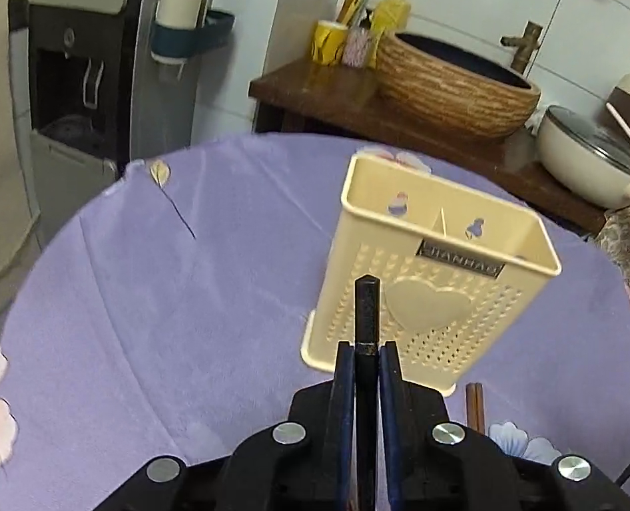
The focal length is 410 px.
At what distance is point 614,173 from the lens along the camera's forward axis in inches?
24.31

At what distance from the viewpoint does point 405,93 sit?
75.9 cm

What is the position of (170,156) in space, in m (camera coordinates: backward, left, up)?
(-0.491, 0.187, 0.125)

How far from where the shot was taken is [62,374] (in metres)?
0.258

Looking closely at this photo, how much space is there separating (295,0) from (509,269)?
83.0 centimetres

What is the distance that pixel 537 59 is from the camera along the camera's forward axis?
0.933 meters

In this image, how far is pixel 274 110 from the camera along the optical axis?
909mm

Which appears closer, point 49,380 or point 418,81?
point 49,380

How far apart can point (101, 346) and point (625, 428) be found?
48.9 cm

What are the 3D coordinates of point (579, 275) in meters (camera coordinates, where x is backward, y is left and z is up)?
(-0.481, -0.362, -0.029)

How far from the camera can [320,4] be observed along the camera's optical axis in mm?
929

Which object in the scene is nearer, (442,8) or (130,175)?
(130,175)

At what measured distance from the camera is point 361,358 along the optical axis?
0.113 meters

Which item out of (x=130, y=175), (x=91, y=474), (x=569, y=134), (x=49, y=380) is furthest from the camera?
(x=569, y=134)

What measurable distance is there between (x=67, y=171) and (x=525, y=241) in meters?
0.906

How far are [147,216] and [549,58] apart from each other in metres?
1.098

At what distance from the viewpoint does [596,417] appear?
0.309 m

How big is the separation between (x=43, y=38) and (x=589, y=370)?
106.5 cm

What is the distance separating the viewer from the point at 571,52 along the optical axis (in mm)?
877

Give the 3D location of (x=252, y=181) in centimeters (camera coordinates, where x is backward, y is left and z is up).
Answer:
(-48.1, 7.5, 8.7)

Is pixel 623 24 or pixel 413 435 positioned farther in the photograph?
pixel 623 24

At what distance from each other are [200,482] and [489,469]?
0.174ft

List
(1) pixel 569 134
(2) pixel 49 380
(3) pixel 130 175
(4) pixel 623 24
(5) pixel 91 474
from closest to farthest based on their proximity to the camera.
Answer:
(5) pixel 91 474 → (2) pixel 49 380 → (3) pixel 130 175 → (1) pixel 569 134 → (4) pixel 623 24
